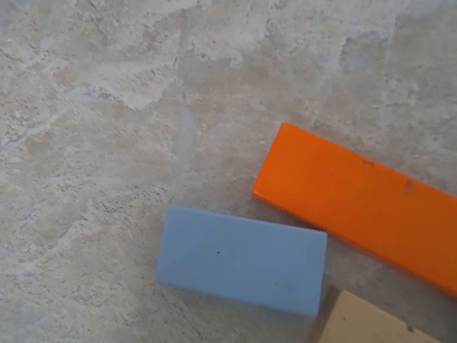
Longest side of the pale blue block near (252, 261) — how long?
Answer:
62 mm
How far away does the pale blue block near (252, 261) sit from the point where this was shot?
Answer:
114 mm
